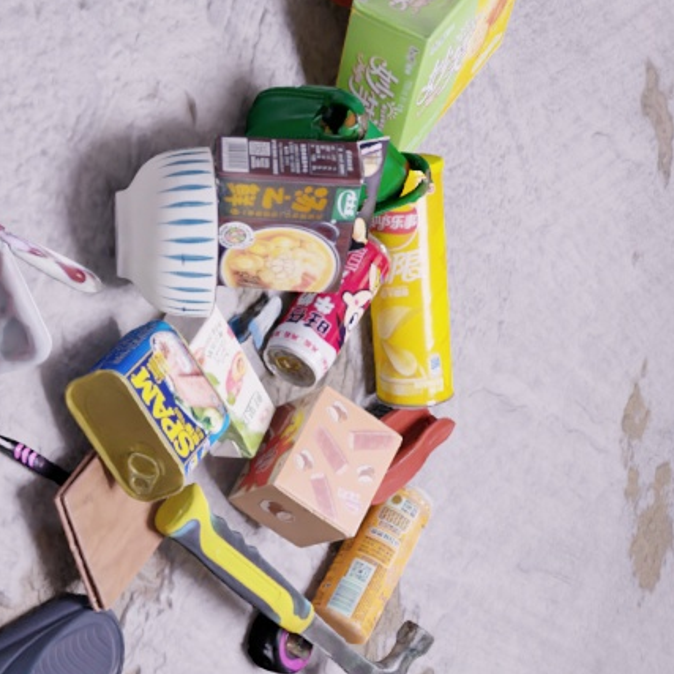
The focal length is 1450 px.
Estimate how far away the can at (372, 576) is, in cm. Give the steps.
Opposite edges: (411, 487), (334, 630)
Real size ≈ 14.3 cm
Size in pixels = sqrt((411 - 334)^2 + (630 - 487)^2) = 162 px
Distance = focal length * real size / size in pixels = 1450 * 14.3 / 162 = 128.0 cm
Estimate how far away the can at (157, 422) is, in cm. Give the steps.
Opposite edges: (103, 357), (188, 483)
Real size ≈ 10.5 cm
Size in pixels = sqrt((188 - 103)^2 + (483 - 357)^2) = 152 px
Distance = focal length * real size / size in pixels = 1450 * 10.5 / 152 = 100.2 cm
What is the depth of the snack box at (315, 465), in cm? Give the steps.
Opposite edges: (357, 404), (279, 535)
Real size ≈ 12.0 cm
Size in pixels = sqrt((357 - 279)^2 + (535 - 404)^2) = 152 px
Distance = focal length * real size / size in pixels = 1450 * 12.0 / 152 = 114.5 cm
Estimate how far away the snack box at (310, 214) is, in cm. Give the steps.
Opposite edges: (216, 208), (374, 208)
Real size ≈ 11.5 cm
Size in pixels = 374 - 216 = 158 px
Distance = focal length * real size / size in pixels = 1450 * 11.5 / 158 = 105.5 cm
